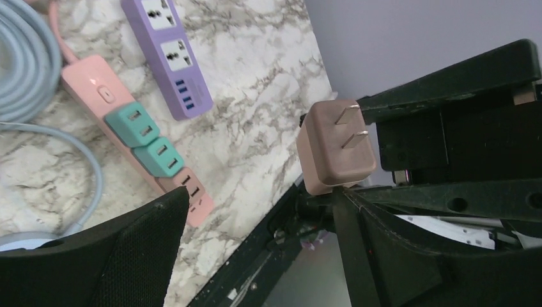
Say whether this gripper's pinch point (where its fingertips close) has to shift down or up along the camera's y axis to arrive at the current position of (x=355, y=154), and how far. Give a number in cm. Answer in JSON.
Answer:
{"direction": "up", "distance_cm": 2.0}

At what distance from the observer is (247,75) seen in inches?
18.52

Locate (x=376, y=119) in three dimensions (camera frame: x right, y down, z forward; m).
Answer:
(0.066, -0.024, 0.178)

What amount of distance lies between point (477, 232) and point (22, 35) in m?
0.606

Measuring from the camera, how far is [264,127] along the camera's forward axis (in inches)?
19.68

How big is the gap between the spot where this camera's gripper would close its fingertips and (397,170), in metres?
0.114

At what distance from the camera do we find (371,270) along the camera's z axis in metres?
0.093

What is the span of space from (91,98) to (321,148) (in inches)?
10.12

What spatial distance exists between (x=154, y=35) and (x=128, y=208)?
205 mm

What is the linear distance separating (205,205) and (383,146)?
0.828 ft

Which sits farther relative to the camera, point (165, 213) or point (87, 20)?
point (87, 20)

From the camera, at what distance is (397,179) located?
0.677 feet

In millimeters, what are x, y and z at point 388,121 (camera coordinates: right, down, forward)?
(86, -26, 207)

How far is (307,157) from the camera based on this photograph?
14.8 centimetres

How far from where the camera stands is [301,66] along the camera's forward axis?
1.919ft

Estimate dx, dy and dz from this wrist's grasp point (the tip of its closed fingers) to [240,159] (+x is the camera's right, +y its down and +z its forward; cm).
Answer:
(-4.7, -1.4, 30.9)

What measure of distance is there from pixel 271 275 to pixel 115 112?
1.276ft

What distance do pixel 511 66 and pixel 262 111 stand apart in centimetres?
38.5

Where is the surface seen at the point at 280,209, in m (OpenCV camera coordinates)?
(0.013, 0.099, 0.524)

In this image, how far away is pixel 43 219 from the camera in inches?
10.59

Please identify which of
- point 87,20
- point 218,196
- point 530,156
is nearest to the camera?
point 530,156

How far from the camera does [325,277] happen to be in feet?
2.094

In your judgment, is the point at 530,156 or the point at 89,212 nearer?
the point at 530,156

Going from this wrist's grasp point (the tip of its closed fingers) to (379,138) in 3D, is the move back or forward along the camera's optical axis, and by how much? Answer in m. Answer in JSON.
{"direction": "forward", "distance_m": 0.065}

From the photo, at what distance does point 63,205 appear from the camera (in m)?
0.281

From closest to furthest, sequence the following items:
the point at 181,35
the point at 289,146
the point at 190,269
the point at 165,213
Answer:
the point at 165,213, the point at 181,35, the point at 190,269, the point at 289,146

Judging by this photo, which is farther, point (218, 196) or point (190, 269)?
point (218, 196)
